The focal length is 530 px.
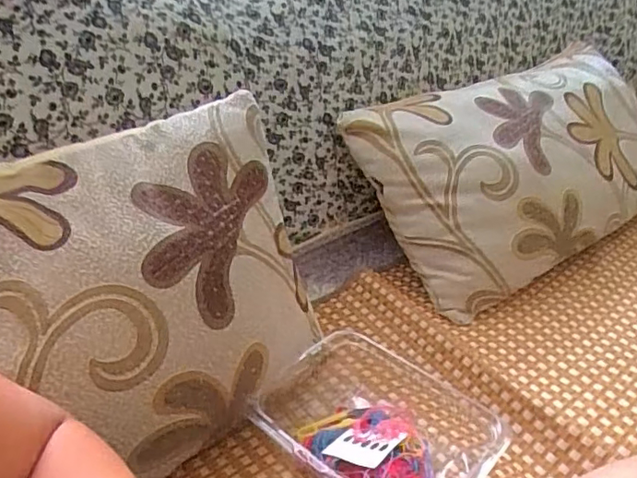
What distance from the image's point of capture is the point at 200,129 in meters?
0.567

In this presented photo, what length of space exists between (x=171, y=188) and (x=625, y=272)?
68.6 cm

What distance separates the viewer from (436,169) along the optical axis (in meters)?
0.742

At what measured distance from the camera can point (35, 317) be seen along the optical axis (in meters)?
0.442

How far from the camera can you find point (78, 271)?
18.34 inches

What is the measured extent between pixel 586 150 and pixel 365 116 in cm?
38.4

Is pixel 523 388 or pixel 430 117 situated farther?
pixel 430 117

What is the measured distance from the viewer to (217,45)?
679 millimetres

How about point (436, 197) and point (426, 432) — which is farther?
point (436, 197)

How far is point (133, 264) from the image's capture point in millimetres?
481

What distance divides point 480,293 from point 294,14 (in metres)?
0.474

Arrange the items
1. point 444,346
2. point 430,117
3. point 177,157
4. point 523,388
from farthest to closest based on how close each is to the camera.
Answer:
point 430,117 → point 444,346 → point 523,388 → point 177,157

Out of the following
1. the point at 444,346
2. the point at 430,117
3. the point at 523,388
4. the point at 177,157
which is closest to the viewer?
the point at 177,157

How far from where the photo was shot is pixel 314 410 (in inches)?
23.68

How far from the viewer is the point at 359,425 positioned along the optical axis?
55.7 centimetres

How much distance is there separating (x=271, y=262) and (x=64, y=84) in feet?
0.955

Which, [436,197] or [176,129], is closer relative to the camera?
[176,129]

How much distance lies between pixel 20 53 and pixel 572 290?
76.4 cm

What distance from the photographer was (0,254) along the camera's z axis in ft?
1.489

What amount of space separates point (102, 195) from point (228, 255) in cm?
12.7

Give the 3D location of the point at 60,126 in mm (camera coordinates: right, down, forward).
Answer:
(-272, -118, 578)

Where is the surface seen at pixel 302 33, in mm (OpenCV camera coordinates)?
(-22, -293, 766)

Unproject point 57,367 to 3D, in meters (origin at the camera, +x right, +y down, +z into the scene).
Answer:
(-0.208, 0.103, 0.437)
